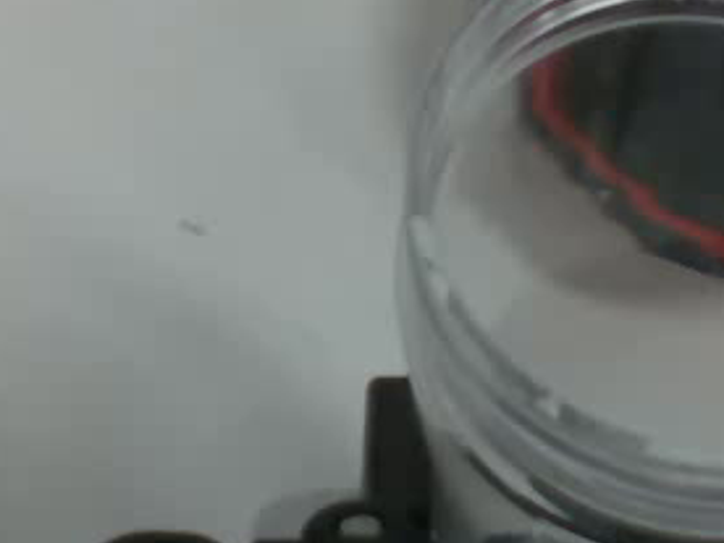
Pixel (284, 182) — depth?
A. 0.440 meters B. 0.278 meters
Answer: A.
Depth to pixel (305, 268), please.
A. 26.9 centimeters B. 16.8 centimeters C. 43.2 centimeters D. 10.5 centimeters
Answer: C.
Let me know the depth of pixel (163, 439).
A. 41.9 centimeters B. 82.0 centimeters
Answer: A.
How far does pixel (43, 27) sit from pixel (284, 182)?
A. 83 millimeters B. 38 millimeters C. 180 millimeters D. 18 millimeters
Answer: A.
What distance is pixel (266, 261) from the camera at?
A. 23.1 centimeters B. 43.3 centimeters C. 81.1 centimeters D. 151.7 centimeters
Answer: B.
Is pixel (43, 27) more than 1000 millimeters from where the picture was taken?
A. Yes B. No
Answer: B.
